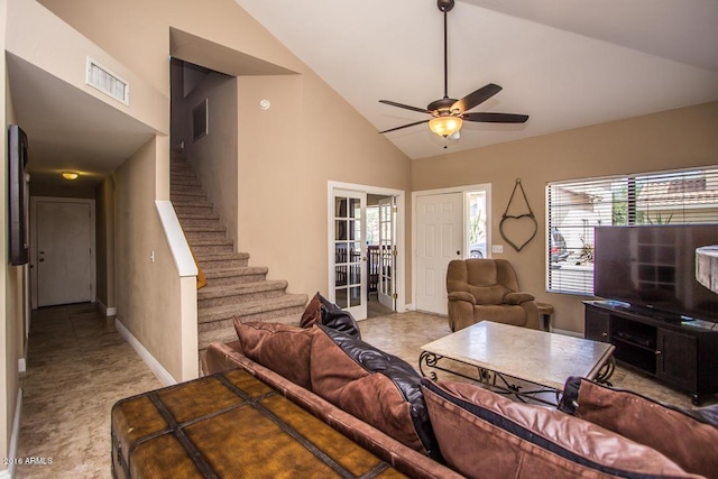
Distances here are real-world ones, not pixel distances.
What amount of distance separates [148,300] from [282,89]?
2.97 metres

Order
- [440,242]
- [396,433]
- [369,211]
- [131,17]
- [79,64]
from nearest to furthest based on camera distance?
[396,433]
[79,64]
[131,17]
[440,242]
[369,211]

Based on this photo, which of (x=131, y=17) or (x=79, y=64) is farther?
(x=131, y=17)

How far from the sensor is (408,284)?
19.2 feet

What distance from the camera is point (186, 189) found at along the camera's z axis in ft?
17.9

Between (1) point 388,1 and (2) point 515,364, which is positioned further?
(1) point 388,1

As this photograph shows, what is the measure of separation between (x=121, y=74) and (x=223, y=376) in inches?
94.1

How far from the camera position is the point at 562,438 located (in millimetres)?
728

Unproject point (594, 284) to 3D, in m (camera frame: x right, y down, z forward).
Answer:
(2.59, 0.49, 3.79)

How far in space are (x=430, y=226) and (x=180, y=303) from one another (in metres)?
4.04

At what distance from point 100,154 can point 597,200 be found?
5817mm

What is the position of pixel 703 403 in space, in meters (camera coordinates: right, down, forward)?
(2.72, 1.29, 2.71)

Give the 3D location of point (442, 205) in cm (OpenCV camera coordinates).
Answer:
(135, -54, 554)

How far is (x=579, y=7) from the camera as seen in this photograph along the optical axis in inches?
105

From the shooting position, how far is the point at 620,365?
3.45 metres

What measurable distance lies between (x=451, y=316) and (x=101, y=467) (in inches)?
137

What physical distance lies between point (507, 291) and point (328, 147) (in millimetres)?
3041

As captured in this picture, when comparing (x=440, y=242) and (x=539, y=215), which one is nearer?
(x=539, y=215)

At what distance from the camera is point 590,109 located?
12.7 ft

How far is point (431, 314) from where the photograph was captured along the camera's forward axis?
5.59m

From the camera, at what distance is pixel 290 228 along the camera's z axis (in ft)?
14.5

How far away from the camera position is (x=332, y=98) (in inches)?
187

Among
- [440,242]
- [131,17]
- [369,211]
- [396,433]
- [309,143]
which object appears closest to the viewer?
[396,433]
